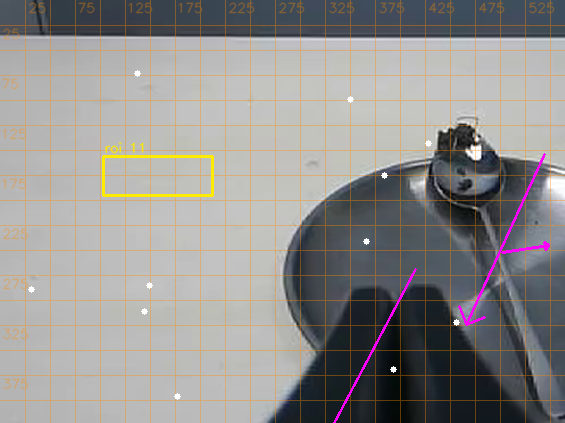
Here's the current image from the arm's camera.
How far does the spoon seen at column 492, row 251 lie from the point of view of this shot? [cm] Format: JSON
{"value_cm": 43.6}
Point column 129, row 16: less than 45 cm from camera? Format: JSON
{"value": false}
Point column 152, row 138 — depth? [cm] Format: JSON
{"value_cm": 55.9}
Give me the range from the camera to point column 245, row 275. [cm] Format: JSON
{"value_cm": 43.9}
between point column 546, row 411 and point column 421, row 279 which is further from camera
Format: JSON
{"value": "point column 421, row 279"}
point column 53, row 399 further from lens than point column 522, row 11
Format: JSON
{"value": false}
